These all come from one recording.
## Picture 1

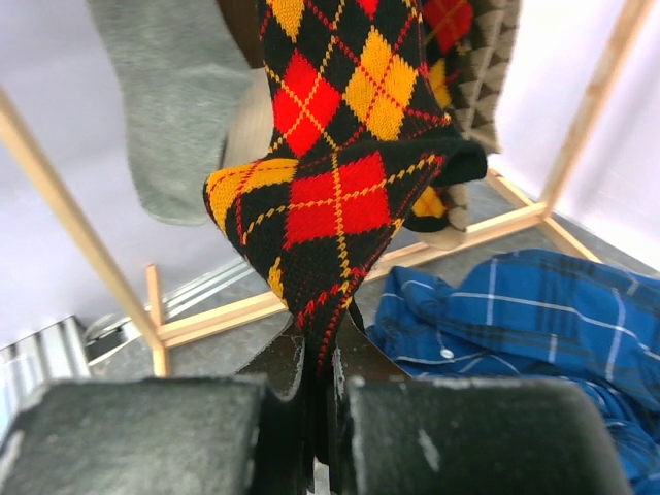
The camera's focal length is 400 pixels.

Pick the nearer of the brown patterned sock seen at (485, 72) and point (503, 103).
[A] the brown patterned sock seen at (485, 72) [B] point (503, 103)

A

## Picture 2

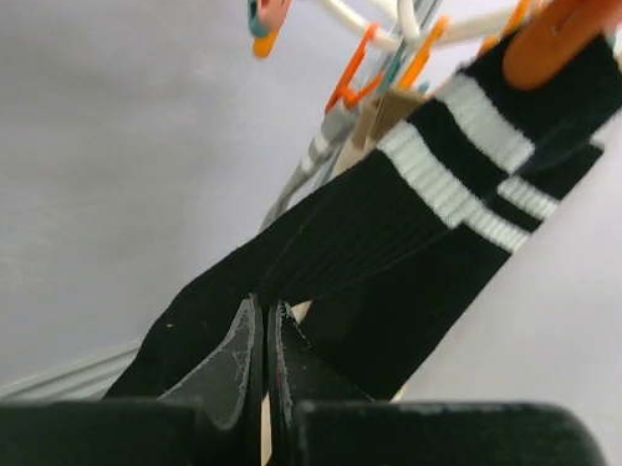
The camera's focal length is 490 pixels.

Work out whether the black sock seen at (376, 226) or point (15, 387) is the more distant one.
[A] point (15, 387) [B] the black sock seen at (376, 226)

A

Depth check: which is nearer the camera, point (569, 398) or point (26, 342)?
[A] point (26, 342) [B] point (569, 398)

A

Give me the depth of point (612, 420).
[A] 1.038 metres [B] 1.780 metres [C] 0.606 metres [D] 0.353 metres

C

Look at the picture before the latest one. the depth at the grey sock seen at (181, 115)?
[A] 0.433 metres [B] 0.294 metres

B

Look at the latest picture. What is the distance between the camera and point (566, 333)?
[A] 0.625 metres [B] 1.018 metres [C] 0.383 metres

A

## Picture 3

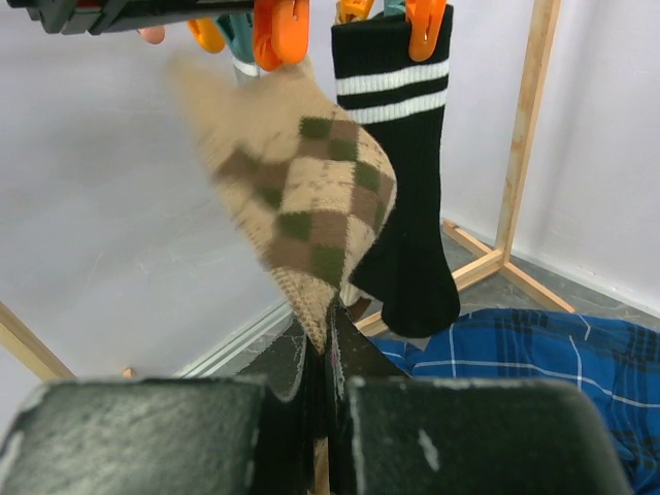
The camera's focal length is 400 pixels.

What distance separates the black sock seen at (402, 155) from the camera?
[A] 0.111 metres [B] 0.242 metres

B

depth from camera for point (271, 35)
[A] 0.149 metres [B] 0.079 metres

A

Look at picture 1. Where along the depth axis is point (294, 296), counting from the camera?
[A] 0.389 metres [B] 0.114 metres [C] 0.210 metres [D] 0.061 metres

B

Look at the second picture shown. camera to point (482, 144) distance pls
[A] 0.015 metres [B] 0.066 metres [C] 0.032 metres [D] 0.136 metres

D

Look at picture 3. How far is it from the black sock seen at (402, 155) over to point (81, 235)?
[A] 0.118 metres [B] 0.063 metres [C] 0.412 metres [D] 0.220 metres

C

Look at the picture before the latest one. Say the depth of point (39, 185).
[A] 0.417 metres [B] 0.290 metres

A

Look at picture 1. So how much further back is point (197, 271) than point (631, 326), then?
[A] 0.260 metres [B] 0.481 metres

A

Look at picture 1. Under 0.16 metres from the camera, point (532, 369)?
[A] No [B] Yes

A

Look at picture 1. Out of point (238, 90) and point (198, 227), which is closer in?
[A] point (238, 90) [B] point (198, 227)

A

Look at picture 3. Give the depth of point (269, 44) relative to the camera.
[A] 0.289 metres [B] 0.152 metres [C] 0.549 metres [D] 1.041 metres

B

